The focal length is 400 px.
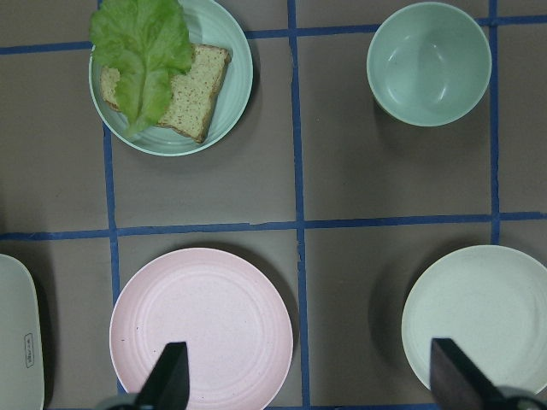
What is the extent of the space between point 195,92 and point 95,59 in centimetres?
11.5

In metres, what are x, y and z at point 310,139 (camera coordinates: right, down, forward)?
(0.044, -0.084, 0.496)

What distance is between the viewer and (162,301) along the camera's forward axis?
1.676ft

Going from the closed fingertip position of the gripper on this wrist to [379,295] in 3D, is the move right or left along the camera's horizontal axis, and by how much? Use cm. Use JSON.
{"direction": "right", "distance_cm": 11.9}

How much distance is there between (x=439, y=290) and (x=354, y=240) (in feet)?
0.396

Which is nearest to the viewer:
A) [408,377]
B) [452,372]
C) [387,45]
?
[452,372]

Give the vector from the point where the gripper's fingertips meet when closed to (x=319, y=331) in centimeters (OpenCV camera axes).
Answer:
(4.3, 10.2, 34.5)

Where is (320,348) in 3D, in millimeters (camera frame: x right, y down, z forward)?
(57, 182, 506)

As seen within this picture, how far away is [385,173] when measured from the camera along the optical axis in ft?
1.620

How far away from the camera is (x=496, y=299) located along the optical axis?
0.487 meters

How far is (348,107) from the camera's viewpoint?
0.492 metres

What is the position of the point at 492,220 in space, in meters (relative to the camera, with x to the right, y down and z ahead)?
(0.268, 0.018, 0.490)

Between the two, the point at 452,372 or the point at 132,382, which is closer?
the point at 452,372

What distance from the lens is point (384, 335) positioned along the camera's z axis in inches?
19.72

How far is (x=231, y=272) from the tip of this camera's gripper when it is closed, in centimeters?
34.9

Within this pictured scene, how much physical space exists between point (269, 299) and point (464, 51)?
1.219 ft

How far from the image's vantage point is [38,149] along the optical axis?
1.675ft

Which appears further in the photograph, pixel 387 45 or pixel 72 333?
pixel 72 333

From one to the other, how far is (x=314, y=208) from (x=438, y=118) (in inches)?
7.00

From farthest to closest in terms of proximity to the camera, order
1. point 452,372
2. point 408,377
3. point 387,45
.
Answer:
point 408,377 > point 387,45 > point 452,372

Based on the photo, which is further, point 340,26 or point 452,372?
point 340,26

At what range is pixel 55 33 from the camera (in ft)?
1.650

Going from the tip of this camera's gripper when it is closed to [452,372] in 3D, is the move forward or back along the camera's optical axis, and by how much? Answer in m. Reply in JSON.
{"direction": "back", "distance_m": 0.033}

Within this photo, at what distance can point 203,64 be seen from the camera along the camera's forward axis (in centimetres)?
47.3

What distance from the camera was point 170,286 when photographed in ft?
1.667

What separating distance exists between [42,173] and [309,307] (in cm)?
38.5

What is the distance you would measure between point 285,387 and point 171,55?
0.434 metres
